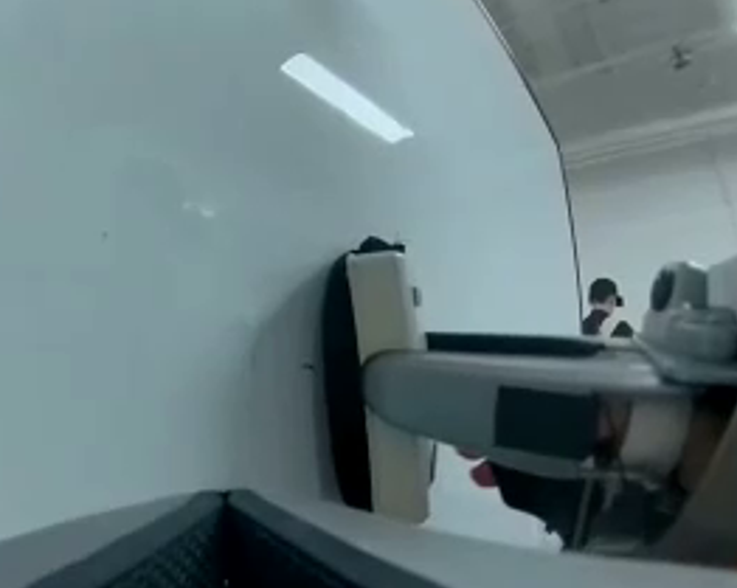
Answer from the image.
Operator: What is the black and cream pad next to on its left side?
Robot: The glossy white board
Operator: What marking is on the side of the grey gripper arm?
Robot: There is a dark rectangular patch on its side.
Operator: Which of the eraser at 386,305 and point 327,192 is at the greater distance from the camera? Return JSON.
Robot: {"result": "point 327,192"}
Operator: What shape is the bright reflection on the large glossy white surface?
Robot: It is a long, narrow strip set at a slant.
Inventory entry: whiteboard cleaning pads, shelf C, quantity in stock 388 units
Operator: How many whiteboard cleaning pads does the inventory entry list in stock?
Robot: The entry lists 388 units in stock.
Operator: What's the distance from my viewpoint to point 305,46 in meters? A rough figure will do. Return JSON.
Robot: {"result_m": 0.20}
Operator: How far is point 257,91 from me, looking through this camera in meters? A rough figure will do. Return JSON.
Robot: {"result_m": 0.17}
